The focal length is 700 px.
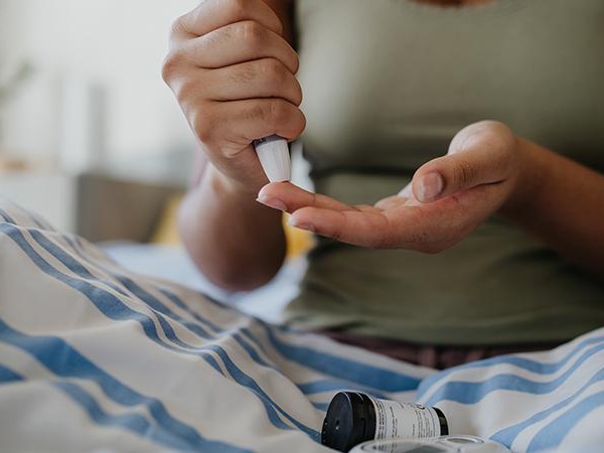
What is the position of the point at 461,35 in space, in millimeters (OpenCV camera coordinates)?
(167, -200, 728)

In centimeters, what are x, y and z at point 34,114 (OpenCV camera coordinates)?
(-115, -49, 307)

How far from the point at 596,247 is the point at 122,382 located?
0.47m

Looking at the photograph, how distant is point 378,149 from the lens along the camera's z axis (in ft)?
2.38

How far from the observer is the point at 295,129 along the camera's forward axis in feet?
1.56

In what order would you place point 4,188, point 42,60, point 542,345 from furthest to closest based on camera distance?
1. point 42,60
2. point 4,188
3. point 542,345

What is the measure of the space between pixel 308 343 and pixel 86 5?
2616 millimetres

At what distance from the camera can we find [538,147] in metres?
0.60

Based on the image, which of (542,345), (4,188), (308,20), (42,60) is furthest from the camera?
(42,60)

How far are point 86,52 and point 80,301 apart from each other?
106 inches

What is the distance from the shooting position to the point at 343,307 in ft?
2.32

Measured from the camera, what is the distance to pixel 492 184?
0.51 metres

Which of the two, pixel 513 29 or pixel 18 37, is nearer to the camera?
pixel 513 29

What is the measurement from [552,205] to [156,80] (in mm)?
2221

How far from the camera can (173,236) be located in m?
2.14

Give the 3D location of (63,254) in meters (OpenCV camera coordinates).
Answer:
(-0.16, 0.02, 0.47)

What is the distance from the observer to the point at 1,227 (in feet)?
1.42

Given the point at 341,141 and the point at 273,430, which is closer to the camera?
the point at 273,430

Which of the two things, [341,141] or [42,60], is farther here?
[42,60]

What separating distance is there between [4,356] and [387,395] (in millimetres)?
286

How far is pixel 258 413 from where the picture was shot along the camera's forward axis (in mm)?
373

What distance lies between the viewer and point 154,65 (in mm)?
2648

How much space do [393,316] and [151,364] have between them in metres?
0.35
